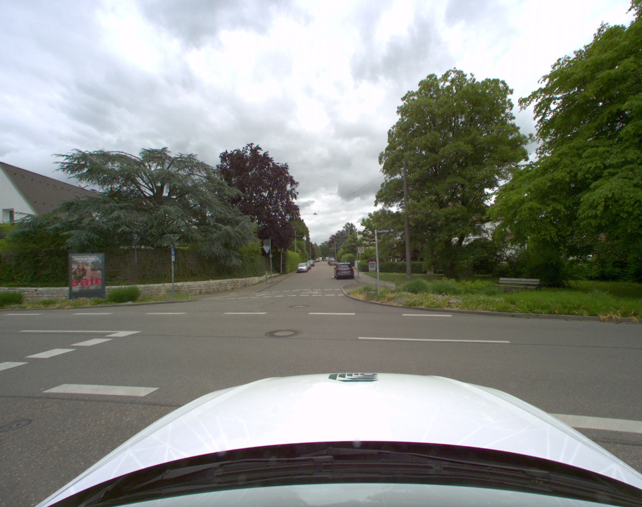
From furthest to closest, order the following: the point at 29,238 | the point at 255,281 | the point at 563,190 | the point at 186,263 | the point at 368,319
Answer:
the point at 255,281
the point at 186,263
the point at 29,238
the point at 563,190
the point at 368,319

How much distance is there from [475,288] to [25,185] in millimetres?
39132

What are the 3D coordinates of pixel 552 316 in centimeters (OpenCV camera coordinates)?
(679, 183, 805)

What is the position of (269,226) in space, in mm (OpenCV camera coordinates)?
(-6278, -3337, 38332)

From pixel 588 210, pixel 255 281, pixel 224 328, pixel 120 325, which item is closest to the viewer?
pixel 224 328

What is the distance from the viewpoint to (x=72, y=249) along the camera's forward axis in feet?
68.0

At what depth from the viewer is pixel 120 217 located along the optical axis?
18.5 metres

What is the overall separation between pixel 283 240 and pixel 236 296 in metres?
21.0

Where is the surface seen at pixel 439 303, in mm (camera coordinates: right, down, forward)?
(4111, 1697, 9876)

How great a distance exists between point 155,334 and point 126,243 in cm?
1669

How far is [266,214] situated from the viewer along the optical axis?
3787 centimetres

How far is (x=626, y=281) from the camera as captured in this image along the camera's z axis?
20999 mm

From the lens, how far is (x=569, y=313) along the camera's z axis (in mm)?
8048

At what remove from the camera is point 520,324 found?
7225 millimetres

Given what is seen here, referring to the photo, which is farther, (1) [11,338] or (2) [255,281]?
(2) [255,281]

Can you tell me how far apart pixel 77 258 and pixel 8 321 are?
19.7ft

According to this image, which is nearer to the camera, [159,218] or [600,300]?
[600,300]

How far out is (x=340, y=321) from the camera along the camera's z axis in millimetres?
8154

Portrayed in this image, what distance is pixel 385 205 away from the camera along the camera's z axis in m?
25.5

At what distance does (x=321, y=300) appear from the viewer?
44.7ft

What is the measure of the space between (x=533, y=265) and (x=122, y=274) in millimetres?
28403

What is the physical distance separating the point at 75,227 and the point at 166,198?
17.1ft

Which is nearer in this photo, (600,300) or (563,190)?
(600,300)
